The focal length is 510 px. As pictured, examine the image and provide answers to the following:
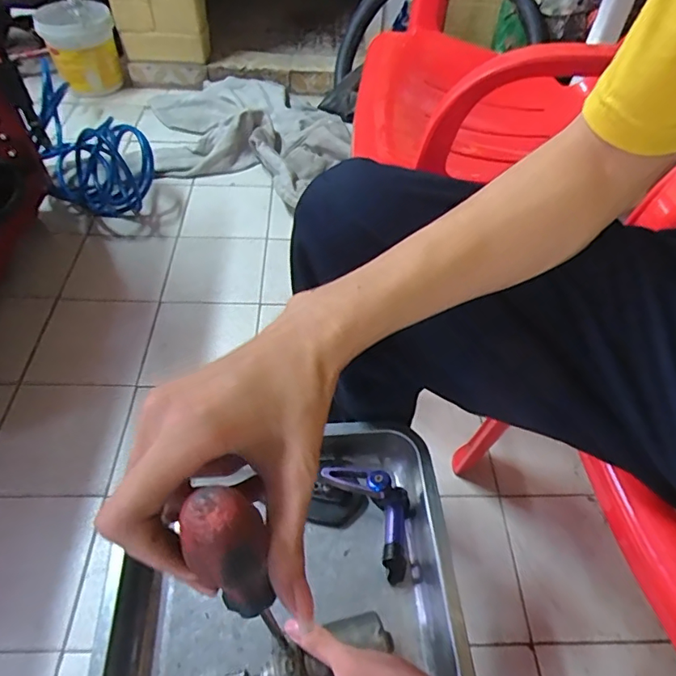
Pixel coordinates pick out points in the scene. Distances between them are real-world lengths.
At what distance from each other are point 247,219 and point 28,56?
1.120 metres

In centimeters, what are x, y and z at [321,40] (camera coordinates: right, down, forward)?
(-6.1, -110.5, 188.2)

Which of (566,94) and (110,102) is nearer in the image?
(566,94)

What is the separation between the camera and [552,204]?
31.2 cm

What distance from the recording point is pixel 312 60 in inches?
66.98

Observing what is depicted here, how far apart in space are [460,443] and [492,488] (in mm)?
85

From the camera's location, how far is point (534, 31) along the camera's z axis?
1.278 metres

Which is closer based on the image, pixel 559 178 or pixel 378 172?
pixel 559 178

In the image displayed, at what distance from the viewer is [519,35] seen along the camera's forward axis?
135.5cm

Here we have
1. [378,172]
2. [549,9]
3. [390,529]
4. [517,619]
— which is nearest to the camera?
[378,172]

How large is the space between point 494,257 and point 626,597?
2.154 feet

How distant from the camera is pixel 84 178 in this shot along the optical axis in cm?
121.5

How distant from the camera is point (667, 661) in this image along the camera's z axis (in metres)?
0.672

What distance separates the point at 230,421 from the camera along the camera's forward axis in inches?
8.37

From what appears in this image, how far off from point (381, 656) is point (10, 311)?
3.021 ft

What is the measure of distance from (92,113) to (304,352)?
5.386 feet

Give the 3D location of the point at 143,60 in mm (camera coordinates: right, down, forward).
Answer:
(-631, -902, 1647)

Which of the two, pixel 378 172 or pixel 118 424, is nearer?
pixel 378 172

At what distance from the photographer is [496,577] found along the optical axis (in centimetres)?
72.8

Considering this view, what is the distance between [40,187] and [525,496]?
4.121ft

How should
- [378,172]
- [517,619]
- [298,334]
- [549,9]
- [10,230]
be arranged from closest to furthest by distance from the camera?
[298,334], [378,172], [517,619], [10,230], [549,9]

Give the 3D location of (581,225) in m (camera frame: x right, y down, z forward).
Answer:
(0.156, -0.072, 0.325)

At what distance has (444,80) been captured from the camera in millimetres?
982
